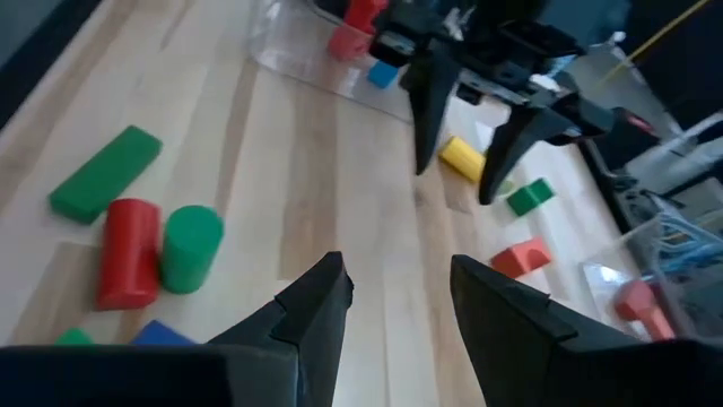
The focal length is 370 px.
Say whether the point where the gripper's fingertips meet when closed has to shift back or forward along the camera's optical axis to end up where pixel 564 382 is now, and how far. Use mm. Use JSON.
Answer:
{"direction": "back", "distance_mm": 54}

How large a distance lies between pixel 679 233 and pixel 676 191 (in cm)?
321.2

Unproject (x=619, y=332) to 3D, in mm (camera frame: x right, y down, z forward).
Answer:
(42, 22, 61)

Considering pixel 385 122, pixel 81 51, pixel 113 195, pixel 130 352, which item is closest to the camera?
pixel 130 352

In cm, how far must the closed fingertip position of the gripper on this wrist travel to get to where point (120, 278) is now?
16.9

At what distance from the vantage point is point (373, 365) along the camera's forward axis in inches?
10.48

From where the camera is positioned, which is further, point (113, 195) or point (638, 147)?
point (638, 147)

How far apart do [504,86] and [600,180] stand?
1.582 feet

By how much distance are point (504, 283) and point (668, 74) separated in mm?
4582

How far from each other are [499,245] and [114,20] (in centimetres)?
43.6

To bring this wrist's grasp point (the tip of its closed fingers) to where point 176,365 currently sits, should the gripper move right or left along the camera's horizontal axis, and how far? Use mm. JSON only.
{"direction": "left", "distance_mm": 29}

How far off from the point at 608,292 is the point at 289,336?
529 millimetres

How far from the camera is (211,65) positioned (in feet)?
1.145

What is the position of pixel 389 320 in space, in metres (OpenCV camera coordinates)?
(0.016, 0.092, 0.293)

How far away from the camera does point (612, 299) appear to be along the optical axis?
46.7 centimetres

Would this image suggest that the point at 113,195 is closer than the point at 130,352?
No

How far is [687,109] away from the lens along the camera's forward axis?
3280 millimetres

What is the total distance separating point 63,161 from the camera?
0.783 feet

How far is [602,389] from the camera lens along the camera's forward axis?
4.8cm

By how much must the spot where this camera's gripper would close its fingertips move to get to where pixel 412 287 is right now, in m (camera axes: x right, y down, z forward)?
(0.028, 0.054, 0.213)

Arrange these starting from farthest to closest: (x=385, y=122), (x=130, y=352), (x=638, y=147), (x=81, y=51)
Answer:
1. (x=638, y=147)
2. (x=385, y=122)
3. (x=81, y=51)
4. (x=130, y=352)

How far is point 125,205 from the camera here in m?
0.216

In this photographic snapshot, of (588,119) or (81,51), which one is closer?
(588,119)

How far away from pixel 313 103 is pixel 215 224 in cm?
22.3

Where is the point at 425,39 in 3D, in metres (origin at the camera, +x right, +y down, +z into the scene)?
(0.037, -0.107, 0.239)

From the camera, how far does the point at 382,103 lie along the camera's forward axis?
45.0cm

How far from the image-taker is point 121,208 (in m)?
0.214
